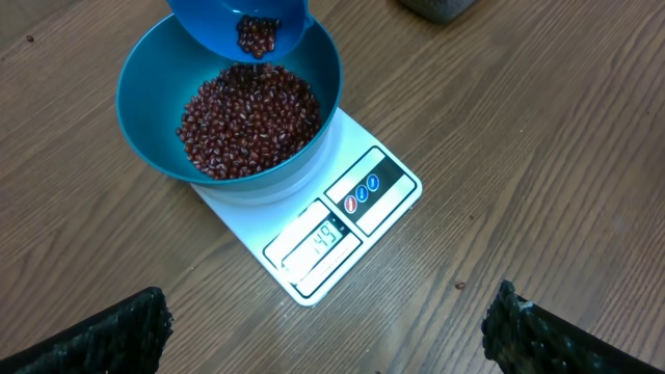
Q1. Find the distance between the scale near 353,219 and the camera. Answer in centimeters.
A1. approximately 29.5cm

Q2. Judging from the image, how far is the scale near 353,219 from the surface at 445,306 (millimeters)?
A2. approximately 106mm

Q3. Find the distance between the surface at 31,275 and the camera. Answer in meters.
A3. approximately 0.302m

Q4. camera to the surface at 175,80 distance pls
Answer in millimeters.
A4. approximately 296mm

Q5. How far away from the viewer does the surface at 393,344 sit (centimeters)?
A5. approximately 27.5cm

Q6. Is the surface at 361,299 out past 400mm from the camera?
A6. nope

